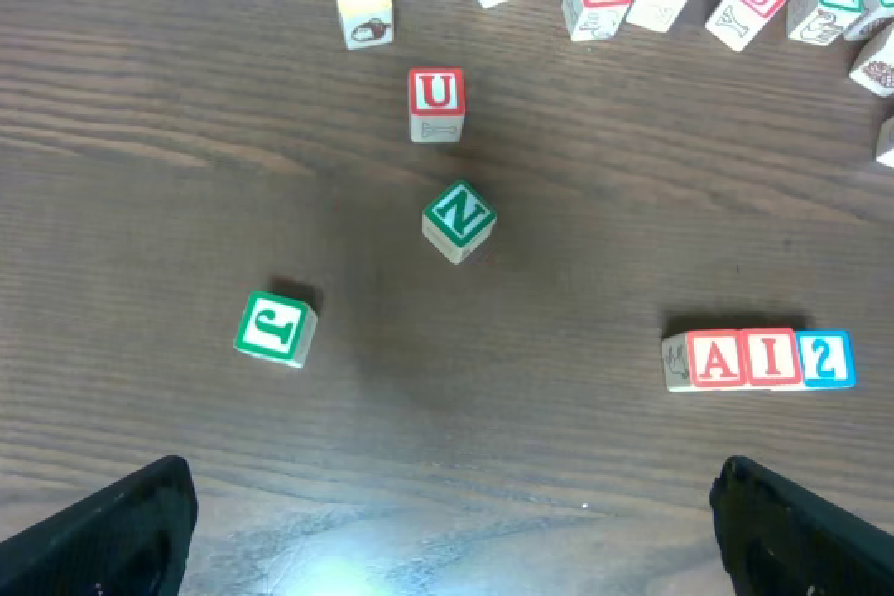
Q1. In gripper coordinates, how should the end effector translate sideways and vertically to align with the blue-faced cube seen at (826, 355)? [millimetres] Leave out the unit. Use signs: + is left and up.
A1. [-200, -79]

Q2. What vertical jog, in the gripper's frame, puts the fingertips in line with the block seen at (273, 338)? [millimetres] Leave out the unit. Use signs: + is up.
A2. -62

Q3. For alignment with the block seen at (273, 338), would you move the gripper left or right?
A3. left

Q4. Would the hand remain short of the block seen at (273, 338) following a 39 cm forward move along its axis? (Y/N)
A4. N.

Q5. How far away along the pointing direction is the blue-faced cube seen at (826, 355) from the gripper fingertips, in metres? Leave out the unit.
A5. 0.169

